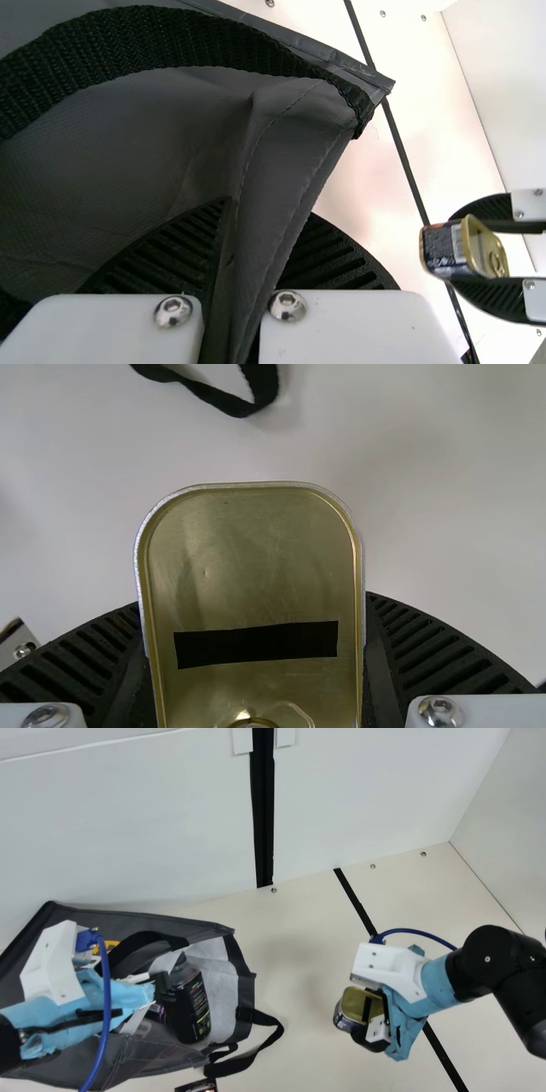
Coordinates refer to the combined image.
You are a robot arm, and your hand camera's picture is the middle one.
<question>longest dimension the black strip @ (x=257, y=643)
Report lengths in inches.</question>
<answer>1.6 inches</answer>
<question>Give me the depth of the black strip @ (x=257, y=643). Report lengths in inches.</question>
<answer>3.6 inches</answer>
